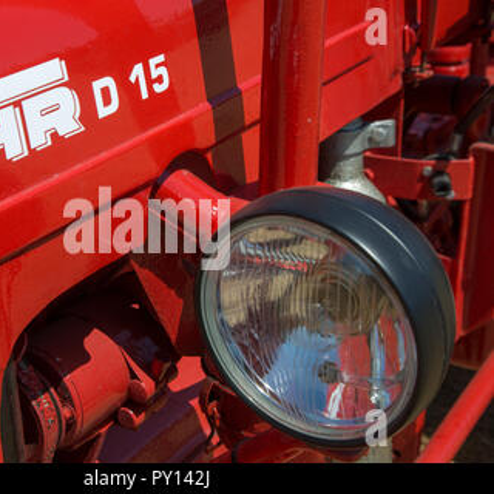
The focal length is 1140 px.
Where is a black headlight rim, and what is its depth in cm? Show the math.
Pixel: (386, 258)
Endpoints: (300, 187), (436, 391)
Span in the image = sqrt((436 - 300)**2 + (391 - 187)**2) = 245 px
Real span ~ 13.7 cm
Distance = focal length * real span / span in the image = 1140 * 13.7 / 245 = 63.7 cm
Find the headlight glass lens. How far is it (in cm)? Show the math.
Pixel: (307, 329)
Endpoints: (230, 235), (389, 422)
Span in the image = sqrt((389 - 230)**2 + (422 - 235)**2) = 245 px
Real span ~ 14.8 cm
Distance = focal length * real span / span in the image = 1140 * 14.8 / 245 = 68.9 cm
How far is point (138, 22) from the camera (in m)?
0.75
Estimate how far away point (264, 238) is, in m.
0.68
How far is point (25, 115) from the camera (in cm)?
68.5
